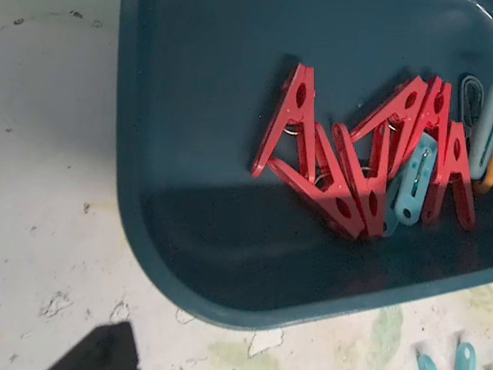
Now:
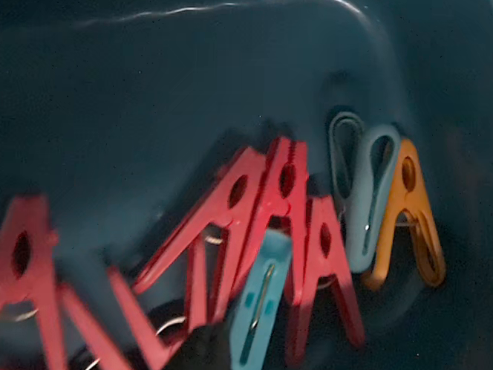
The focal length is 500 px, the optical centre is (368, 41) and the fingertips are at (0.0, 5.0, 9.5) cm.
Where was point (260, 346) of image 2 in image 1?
[421, 193]
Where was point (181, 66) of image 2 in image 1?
[380, 19]
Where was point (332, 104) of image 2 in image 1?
[462, 70]
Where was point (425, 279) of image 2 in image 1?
out of view
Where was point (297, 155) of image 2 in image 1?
[445, 90]
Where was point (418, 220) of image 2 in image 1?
out of view
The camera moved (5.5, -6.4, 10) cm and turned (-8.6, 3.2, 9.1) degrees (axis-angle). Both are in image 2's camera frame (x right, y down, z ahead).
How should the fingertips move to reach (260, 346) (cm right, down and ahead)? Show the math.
Match in image 1: (421, 193)
Lens distortion: small
Corrected for the turn = (421, 193) rotated by (8.6, -3.2, -9.1) degrees = (408, 106)
Disparity in y = 106 - 346 = -240 px
Pixels from centre = 106 - 41 = 65 px
Depth = (focal length · move down - pixels from centre · move ahead) / disparity = (500 · (-6.4) - 65 · 10) / (-240) = (-3200 - 650) / (-240) = -3850 / (-240) = 16.0 cm
Right of the camera ≈ -3.4 cm
Down from the camera ≈ 9.1 cm
From the fingertips = (right, down, depth) - fingertips = (-3.4, 9.1, 16.0) - (0.0, 5.0, 9.5) = (-3.4, 4.1, 6.5) cm
Between the fingers? no
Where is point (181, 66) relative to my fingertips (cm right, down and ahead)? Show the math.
Match in image 1: (380, 19)
Lens distortion: small
Corrected for the turn = (380, 19) rotated by (8.6, -3.2, -9.1) degrees = (342, -56)
Disparity in x = 342 - 181 = 161 px
Pixels from centre = 342 - 368 = -26 px
Depth = (focal length · move right - pixels from centre · move ahead) / disparity = (500 · 5.5 - (-26) · 10) / 161 = (2750 - (-260)) / 161 = 3010 / 161 = 18.7 cm
Right of the camera = (x - centre x) · depth / focal length = (181 - 368) · 18.7 / 500 = -7.0 cm
Down from the camera = (y - centre y) · depth / focal length = (66 - 41) · 18.7 / 500 = 0.9 cm
From the fingertips = (right, down, depth) - fingertips = (-7.0, 0.9, 18.7) - (0.0, 5.0, 9.5) = (-7.0, -4.1, 9.2) cm
Between the fingers? no
